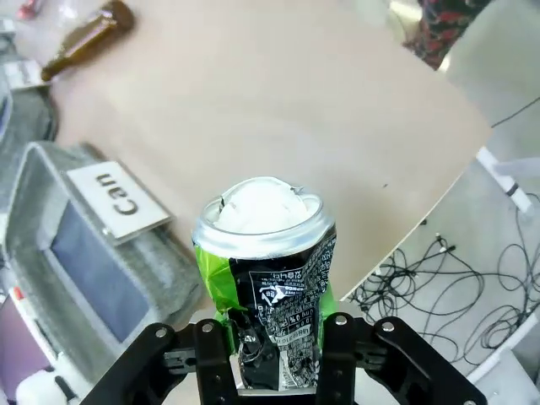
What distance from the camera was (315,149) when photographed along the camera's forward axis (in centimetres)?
28.1

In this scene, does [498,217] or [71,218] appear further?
[498,217]

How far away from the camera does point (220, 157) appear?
12.24 inches

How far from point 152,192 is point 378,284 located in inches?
39.63

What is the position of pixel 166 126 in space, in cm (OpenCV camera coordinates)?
(-11.9, -9.4, 32.9)

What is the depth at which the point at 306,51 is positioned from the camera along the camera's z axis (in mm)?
273

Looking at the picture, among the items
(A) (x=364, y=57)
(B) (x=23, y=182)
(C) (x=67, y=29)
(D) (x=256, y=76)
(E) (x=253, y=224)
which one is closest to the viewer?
(E) (x=253, y=224)

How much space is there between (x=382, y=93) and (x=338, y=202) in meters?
0.111

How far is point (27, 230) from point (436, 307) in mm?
1298

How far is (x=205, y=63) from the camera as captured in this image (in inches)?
12.08

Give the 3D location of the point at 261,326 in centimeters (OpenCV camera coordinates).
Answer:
(-0.4, 4.5, 11.2)

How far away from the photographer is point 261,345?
11.5 cm

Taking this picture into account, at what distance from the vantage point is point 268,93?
0.948 ft

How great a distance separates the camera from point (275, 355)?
11.6 centimetres

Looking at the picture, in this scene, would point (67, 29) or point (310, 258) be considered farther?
point (67, 29)

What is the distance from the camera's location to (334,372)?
0.263 ft

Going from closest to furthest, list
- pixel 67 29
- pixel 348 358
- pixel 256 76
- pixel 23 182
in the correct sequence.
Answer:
1. pixel 348 358
2. pixel 256 76
3. pixel 23 182
4. pixel 67 29

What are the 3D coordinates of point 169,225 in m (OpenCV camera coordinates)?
(-0.116, 0.019, 0.339)

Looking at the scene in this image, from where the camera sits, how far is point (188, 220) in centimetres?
33.0

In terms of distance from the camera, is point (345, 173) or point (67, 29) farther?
point (67, 29)

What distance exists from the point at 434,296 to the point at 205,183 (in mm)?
1089

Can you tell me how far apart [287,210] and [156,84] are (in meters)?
0.301

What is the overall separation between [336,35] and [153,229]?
0.917ft
